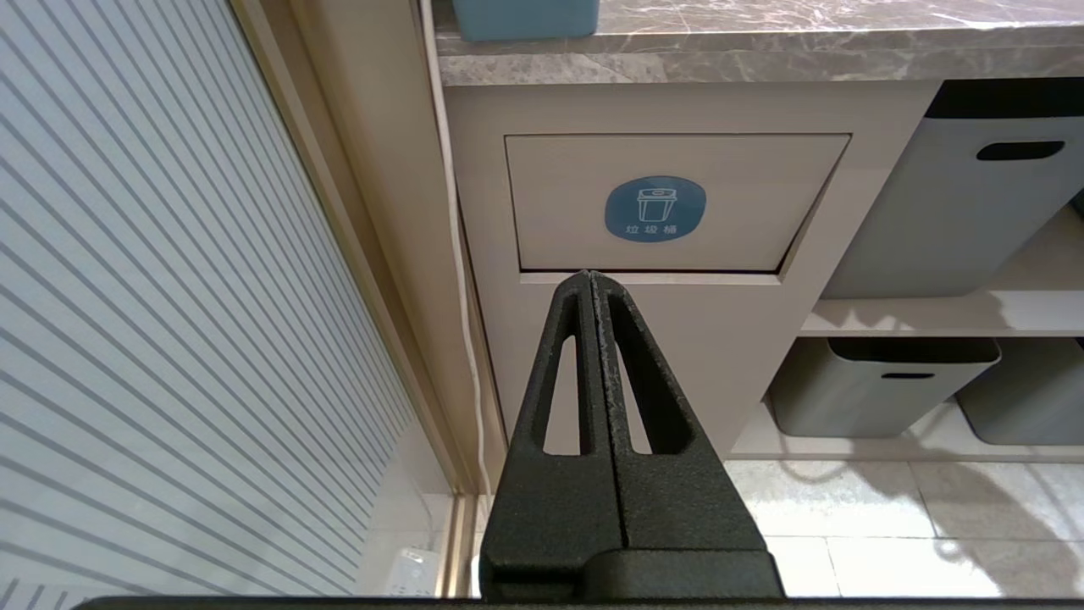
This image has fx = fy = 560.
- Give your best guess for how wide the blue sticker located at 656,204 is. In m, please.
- 0.100 m
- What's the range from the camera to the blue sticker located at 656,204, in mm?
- 559 mm
